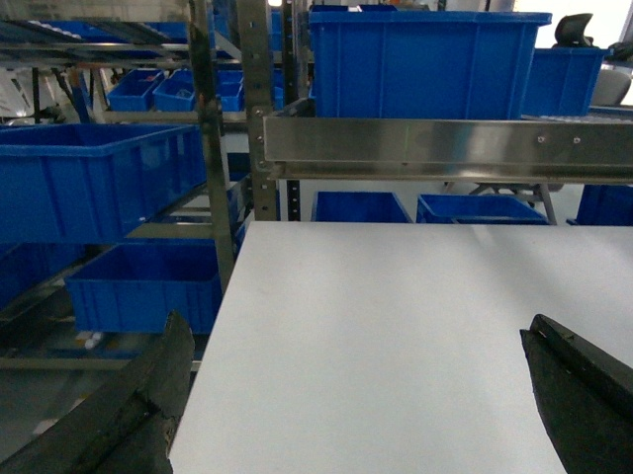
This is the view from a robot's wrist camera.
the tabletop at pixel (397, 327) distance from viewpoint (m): 0.476
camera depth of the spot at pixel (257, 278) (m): 0.569
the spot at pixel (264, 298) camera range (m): 0.525
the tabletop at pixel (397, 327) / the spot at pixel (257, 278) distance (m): 0.209
